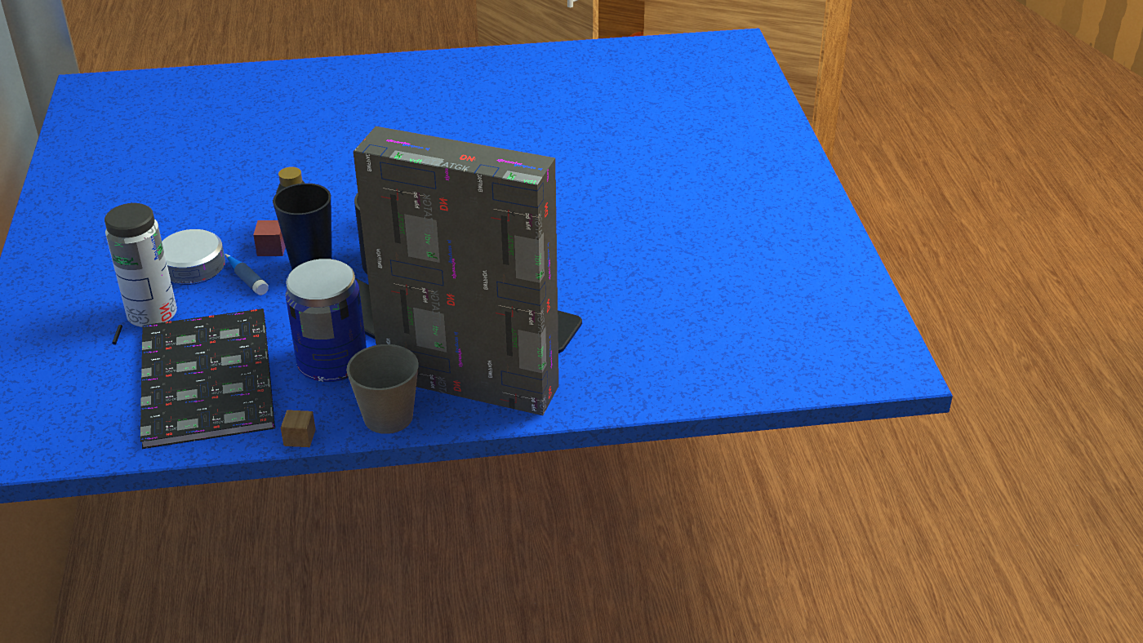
Find the real distance, not the image one, between the point at (503, 381) and the book at pixel (205, 379). 0.36 m.
Estimate, in the real 3D scene, the distance from the point at (382, 293) to the jar at pixel (325, 318). 0.08 m.
Which has the lower depth value, the point at (42, 41) or the book at pixel (205, 379)? The book at pixel (205, 379).
Could you estimate how far the can at pixel (193, 256) is from the camera? 1.82 m.
The point at (186, 137) — depth? 2.13 m.
Which is at less depth: the point at (406, 474) or the point at (503, 381)? The point at (503, 381).
Depth of the point at (229, 419) from the viewer? 1.61 m.
Estimate the distance between the camera and the jar at pixel (325, 318). 1.61 m.
